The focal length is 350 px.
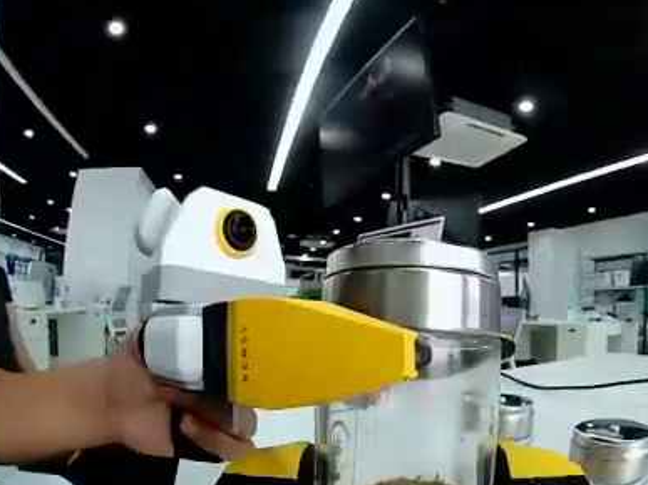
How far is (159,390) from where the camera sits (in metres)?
0.150

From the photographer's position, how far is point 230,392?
78 millimetres

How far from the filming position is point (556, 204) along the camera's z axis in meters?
4.625

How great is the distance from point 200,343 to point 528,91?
3.492 m

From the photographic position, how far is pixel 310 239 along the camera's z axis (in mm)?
6334

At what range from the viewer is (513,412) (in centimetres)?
16.5

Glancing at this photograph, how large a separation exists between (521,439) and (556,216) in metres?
5.726

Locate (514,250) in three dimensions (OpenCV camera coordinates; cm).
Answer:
(315.8, 6.9, 529.9)

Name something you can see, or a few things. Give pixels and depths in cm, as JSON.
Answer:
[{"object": "seasoning bottle", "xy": [407, 465], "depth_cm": 7.1}]

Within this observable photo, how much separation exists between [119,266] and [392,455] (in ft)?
16.410

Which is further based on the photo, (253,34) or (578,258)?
(578,258)

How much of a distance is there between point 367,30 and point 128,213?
3844 mm

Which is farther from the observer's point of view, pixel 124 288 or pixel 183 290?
pixel 124 288

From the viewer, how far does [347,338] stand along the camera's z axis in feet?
0.215

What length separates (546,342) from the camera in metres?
3.046

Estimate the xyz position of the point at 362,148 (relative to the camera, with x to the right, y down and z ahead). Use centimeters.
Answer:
(9.6, -25.8, 93.6)

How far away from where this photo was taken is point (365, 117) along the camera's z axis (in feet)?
3.016
